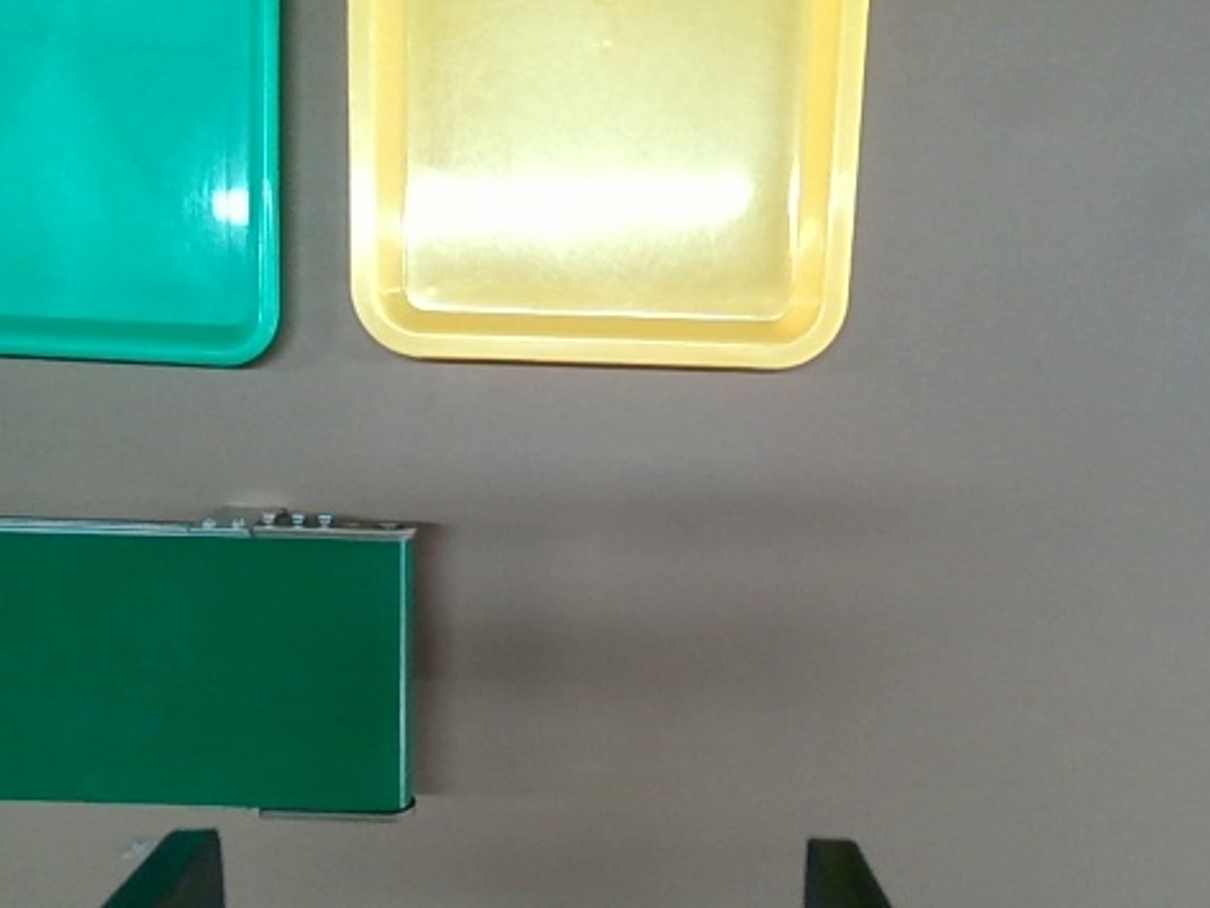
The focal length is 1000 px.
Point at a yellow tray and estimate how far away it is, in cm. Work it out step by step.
Pixel: (608, 73)
Endpoints: (352, 125), (857, 125)
Size in the image = 857 - 352 = 505 px
Real size: about 26.3 cm
Distance = focal length * real size / size in the image = 1000 * 26.3 / 505 = 52.1 cm
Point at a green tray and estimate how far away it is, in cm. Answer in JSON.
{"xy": [32, 67], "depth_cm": 52.7}
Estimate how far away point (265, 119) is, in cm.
51.6
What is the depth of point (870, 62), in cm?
53.1
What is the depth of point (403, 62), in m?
0.53
